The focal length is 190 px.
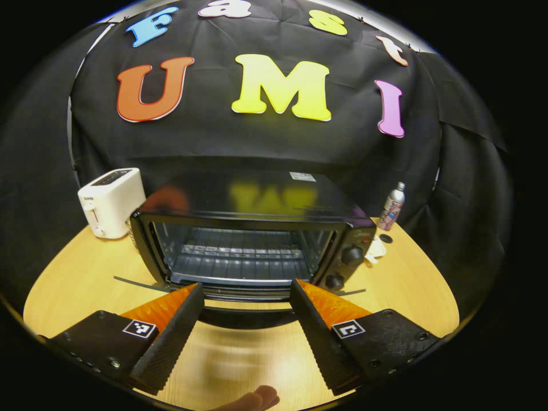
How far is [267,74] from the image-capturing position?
452 millimetres

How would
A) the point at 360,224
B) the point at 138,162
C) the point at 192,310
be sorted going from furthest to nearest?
the point at 138,162, the point at 360,224, the point at 192,310

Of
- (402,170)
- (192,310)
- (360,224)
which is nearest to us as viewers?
(192,310)

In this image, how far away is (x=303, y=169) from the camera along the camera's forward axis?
0.60m

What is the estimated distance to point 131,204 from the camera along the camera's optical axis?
0.39 meters

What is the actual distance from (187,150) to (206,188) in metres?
0.36

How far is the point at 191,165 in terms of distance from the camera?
21.20 inches

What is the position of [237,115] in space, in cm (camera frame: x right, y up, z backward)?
(-10.4, 32.3, -49.9)

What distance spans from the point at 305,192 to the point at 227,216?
0.14m

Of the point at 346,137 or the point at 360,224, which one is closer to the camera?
the point at 360,224

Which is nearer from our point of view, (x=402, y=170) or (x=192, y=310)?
(x=192, y=310)

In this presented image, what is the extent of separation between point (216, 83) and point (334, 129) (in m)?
0.43

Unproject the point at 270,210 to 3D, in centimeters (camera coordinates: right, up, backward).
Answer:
(-0.3, -0.7, -21.0)

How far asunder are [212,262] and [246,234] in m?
0.11

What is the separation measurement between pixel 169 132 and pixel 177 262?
0.47 metres

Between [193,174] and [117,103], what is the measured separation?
52.9 cm

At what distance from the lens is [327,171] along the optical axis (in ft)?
2.04

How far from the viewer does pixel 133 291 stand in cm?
22.3

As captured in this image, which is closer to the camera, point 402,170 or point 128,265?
point 128,265

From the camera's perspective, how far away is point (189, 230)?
1.105 ft

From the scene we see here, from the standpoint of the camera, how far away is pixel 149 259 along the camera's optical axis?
8.05 inches

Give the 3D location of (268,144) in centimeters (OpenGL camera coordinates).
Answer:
(-1.5, 22.3, -55.6)

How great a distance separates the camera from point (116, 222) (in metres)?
0.32
